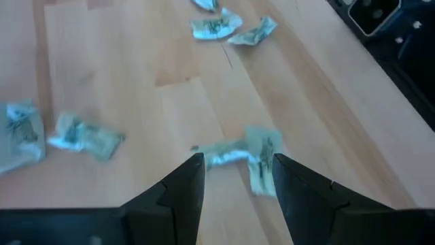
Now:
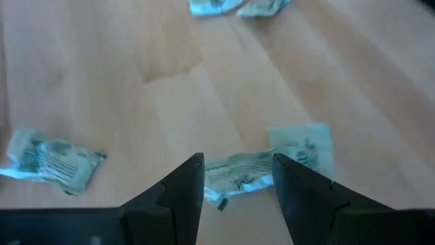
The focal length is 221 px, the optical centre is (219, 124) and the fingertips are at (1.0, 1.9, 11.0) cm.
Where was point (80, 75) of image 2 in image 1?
[107, 76]
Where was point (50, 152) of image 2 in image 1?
[86, 131]
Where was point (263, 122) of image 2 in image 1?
[240, 123]
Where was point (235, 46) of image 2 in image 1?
[225, 65]
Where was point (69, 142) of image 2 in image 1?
[99, 124]
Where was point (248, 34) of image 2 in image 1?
[235, 57]
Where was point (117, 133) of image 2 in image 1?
[134, 121]
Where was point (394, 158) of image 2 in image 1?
[326, 155]
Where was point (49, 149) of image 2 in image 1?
[86, 128]
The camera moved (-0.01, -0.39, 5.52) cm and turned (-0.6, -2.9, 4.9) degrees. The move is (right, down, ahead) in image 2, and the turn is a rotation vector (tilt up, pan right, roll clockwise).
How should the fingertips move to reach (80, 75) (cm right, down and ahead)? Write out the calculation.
Match in image 1: (107, 76)
Lens distortion: small
Corrected for the turn = (107, 76) rotated by (0.6, 2.9, -4.9) degrees = (117, 84)
Parallax in x = 117 - 80 = 37 px
Pixels from centre = 117 - 219 = -102 px
Depth = (focal length * move right - pixels from centre * move ahead) / parallax = (221 * (-0.01) - (-102) * 5.52) / 37 = (-2.21 - (-563.04)) / 37 = 560.83 / 37 = 15.2 cm
Right of the camera = (x - centre x) * depth / focal length = (80 - 219) * 15.2 / 221 = -9.6 cm
Down from the camera = (y - centre y) * depth / focal length = (75 - 124) * 15.2 / 221 = -3.4 cm
Offset = (right, down, depth) - fingertips = (-9.6, -3.4, 15.2) - (1.0, 1.9, 11.0) = (-10.6, -5.3, 4.2) cm
Would the fingertips close on that exact spot? no
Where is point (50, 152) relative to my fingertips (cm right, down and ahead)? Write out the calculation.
Match in image 1: (86, 131)
Lens distortion: small
Corrected for the turn = (86, 131) rotated by (0.6, 2.9, -4.9) degrees = (102, 139)
Parallax in x = 102 - 50 = 52 px
Pixels from centre = 102 - 219 = -117 px
Depth = (focal length * move right - pixels from centre * move ahead) / parallax = (221 * (-0.01) - (-117) * 5.52) / 52 = (-2.21 - (-645.84)) / 52 = 643.63 / 52 = 12.4 cm
Right of the camera = (x - centre x) * depth / focal length = (50 - 219) * 12.4 / 221 = -9.5 cm
Down from the camera = (y - centre y) * depth / focal length = (152 - 124) * 12.4 / 221 = 1.6 cm
Offset = (right, down, depth) - fingertips = (-9.5, 1.6, 12.4) - (1.0, 1.9, 11.0) = (-10.5, -0.3, 1.4) cm
Would the fingertips close on that exact spot? no
